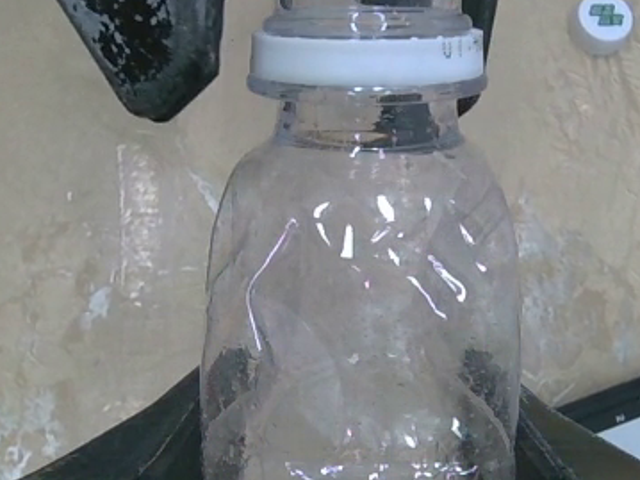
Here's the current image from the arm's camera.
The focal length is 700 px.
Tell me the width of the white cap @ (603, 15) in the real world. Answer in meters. 0.033 metres
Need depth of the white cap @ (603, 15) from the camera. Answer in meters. 0.355 metres
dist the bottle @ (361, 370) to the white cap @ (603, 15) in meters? 0.331 metres
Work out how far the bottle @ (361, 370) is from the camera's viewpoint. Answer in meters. 0.085 metres
